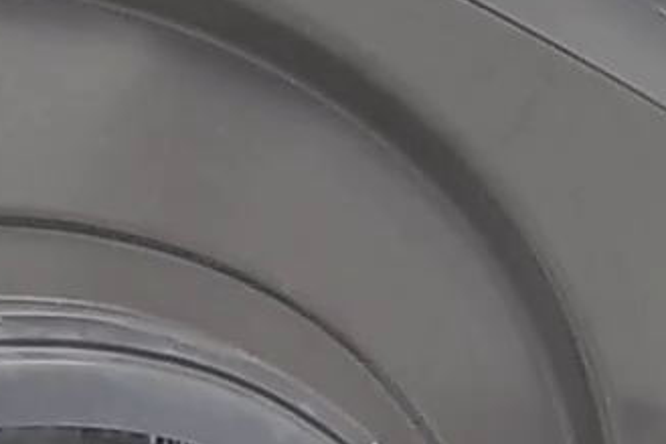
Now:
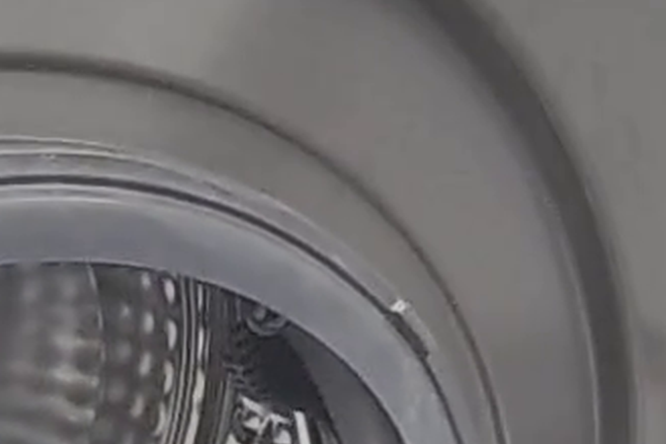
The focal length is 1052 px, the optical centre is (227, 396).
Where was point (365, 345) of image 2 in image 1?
out of view
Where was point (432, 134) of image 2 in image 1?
[405, 268]
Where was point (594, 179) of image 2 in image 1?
[574, 302]
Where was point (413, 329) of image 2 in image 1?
out of view
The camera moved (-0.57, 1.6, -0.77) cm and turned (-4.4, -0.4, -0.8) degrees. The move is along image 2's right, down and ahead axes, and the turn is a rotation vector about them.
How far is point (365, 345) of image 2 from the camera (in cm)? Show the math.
Match in image 1: out of view, so can't triangulate
Estimated depth ≈ 26.7 cm
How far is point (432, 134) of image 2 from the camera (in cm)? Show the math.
Match in image 1: (405, 268)
Lens distortion: too large to triangulate
Estimated depth ≈ 26.3 cm
